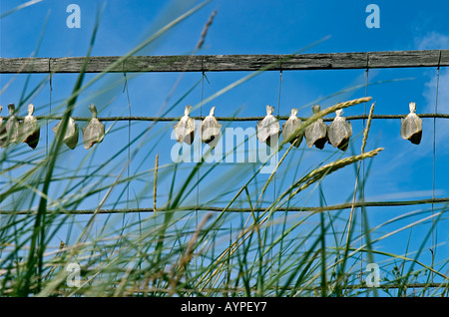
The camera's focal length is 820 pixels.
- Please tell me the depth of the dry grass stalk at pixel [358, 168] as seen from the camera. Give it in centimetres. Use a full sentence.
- Looking through the camera, the dry grass stalk at pixel [358, 168] is about 180 centimetres away.
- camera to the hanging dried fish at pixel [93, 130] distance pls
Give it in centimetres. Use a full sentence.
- The hanging dried fish at pixel [93, 130] sits 386 centimetres from the camera.
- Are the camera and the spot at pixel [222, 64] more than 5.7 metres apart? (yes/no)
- No.
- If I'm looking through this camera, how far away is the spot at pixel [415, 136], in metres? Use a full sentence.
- Measured from the camera, the spot at pixel [415, 136] is 3.75 metres away.
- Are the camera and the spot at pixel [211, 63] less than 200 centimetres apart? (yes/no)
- No.
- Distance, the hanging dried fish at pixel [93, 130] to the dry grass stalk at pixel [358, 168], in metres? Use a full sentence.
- A string stretched from the hanging dried fish at pixel [93, 130] to the dry grass stalk at pixel [358, 168] would measure 2.26 metres.
